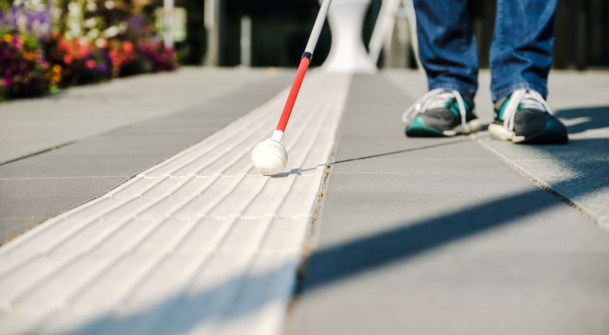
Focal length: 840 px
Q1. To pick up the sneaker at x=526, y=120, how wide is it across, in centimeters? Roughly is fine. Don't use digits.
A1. Nine centimetres.

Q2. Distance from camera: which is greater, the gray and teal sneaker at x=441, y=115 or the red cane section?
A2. The gray and teal sneaker.

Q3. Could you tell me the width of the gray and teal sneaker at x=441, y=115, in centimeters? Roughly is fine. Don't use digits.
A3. Nine centimetres.

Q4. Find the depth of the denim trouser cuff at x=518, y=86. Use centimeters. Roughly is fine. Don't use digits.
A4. One hundred fifty-one centimetres.

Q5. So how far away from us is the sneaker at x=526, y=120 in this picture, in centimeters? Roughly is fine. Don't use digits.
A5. One hundred forty-three centimetres.

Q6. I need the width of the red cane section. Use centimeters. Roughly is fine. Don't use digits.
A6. One centimetre.

